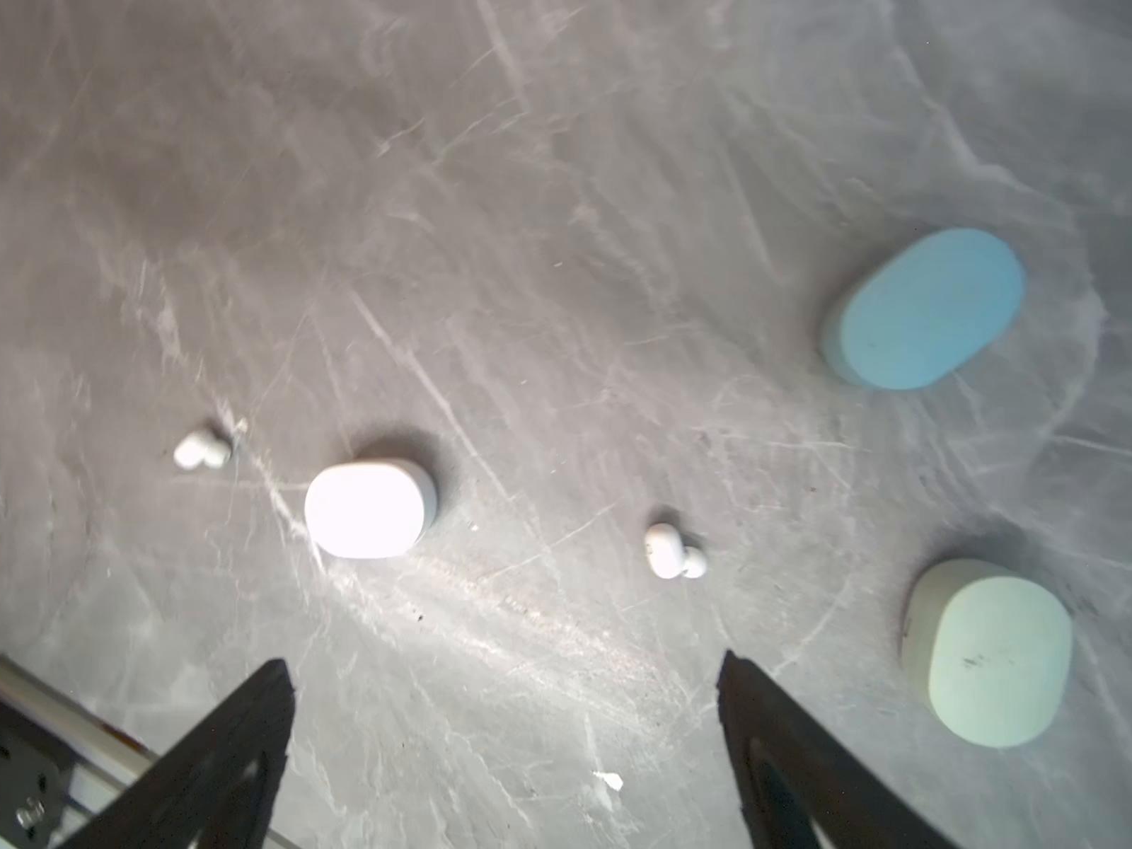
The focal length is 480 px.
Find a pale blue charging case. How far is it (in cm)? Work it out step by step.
Location: (915, 320)
Edge pixels: (887, 263), (962, 363)
Span in pixels = sqrt((962 - 887)^2 + (363 - 263)^2) = 125 px
Actual span: about 4.1 cm
Distance = focal length * actual span / span in pixels = 480 * 4.1 / 125 = 15.7 cm
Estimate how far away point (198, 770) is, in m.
0.07
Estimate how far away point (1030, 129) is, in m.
0.18
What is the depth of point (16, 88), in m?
0.27
